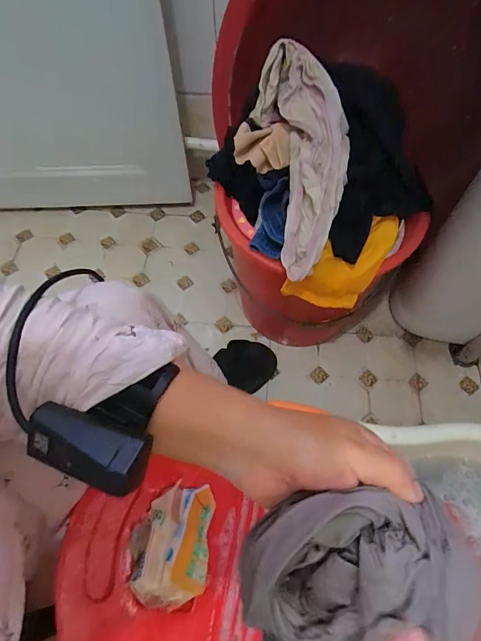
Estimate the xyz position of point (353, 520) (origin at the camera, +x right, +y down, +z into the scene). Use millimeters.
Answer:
(61, 108, 197)

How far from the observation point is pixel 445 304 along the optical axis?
2.475 feet

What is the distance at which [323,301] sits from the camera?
0.537 metres

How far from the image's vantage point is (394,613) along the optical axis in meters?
0.181

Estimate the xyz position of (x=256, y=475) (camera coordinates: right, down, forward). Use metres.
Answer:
(0.010, 0.096, 0.229)

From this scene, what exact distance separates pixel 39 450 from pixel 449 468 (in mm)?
568

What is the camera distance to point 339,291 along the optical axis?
52.0 cm

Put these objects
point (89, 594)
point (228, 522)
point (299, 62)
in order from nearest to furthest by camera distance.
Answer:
1. point (89, 594)
2. point (228, 522)
3. point (299, 62)

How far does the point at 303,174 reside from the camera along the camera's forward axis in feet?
1.453

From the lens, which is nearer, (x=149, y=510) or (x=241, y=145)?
(x=149, y=510)

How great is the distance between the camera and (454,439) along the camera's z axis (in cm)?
50.0

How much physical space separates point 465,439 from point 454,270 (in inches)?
14.48

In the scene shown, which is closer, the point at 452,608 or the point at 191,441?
the point at 452,608

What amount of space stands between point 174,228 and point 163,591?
2.491 feet

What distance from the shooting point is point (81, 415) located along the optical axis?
224mm

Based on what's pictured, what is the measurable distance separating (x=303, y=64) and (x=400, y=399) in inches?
23.14

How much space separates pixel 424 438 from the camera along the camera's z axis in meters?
0.507

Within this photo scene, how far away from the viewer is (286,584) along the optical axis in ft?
0.739

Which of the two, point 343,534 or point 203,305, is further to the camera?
point 203,305

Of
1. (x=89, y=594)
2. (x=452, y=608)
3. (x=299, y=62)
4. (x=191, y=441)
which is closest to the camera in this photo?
(x=452, y=608)

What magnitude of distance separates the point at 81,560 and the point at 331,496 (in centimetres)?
28.4

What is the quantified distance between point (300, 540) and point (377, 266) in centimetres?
38.9

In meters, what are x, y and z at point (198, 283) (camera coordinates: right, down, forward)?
(-0.093, -0.083, 0.866)
